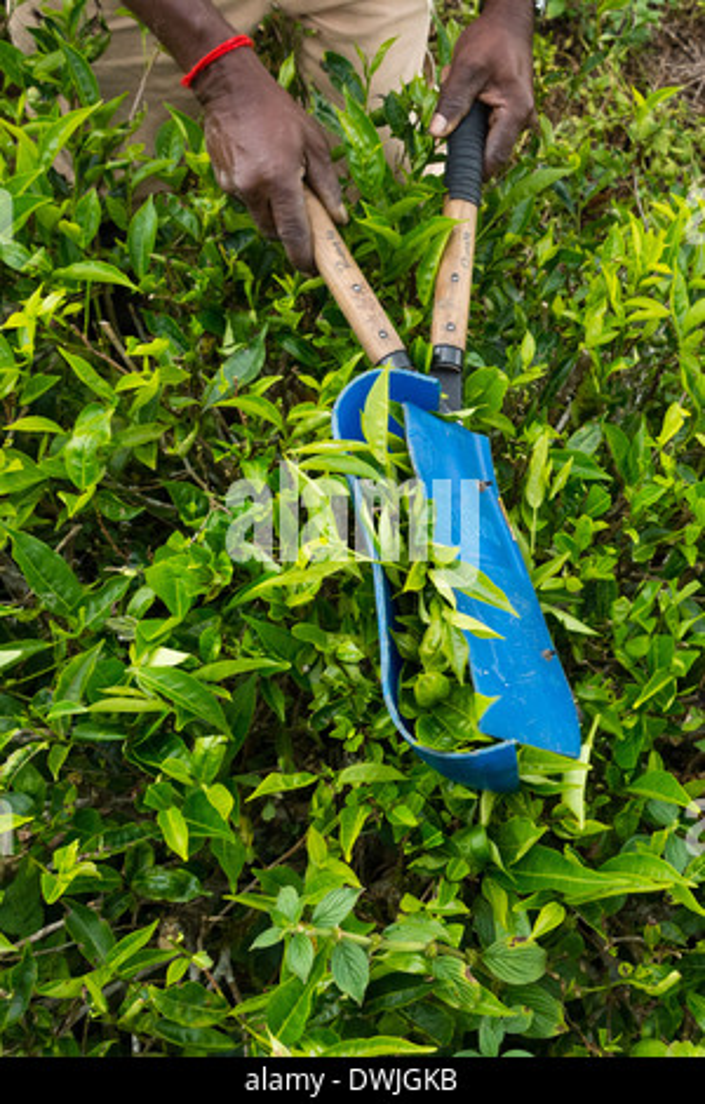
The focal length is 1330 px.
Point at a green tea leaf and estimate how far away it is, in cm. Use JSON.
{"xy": [48, 574], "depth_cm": 92.5}
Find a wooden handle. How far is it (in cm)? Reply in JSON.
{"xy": [351, 287], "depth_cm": 104.0}
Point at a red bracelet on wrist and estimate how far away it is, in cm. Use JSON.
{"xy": [215, 57], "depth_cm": 107.2}
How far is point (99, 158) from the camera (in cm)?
109.4
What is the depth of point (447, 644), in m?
0.870
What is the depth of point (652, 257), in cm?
105.5
